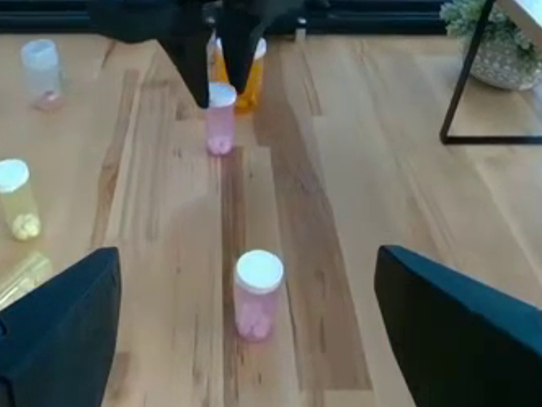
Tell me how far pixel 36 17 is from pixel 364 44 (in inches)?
15.77

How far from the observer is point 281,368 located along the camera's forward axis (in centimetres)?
33.0

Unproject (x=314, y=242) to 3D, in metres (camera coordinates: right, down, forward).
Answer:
(0.031, 0.029, 0.405)

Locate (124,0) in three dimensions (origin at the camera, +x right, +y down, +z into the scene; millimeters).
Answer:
(-98, -136, 340)

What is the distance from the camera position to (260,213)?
42.3cm

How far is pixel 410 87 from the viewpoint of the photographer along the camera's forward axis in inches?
22.50

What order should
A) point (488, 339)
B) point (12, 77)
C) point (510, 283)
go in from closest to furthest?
1. point (488, 339)
2. point (510, 283)
3. point (12, 77)

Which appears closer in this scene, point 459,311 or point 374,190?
point 459,311

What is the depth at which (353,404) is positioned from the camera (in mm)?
318

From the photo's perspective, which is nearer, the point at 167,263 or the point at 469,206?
the point at 167,263

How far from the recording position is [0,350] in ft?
0.201

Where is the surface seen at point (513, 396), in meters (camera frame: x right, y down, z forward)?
(0.030, 0.024, 0.072)

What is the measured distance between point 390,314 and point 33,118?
47.2 cm

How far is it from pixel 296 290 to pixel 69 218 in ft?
0.599

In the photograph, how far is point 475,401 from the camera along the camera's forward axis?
79 millimetres

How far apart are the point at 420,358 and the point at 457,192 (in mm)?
390

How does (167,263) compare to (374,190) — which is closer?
(167,263)

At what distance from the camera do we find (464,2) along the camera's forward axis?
546 millimetres

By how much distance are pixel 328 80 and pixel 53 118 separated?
0.948 ft

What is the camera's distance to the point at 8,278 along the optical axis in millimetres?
331

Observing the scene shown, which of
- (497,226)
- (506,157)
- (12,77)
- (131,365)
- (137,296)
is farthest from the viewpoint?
(12,77)

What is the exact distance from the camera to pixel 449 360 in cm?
8.5

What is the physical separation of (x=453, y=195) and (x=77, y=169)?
316 mm
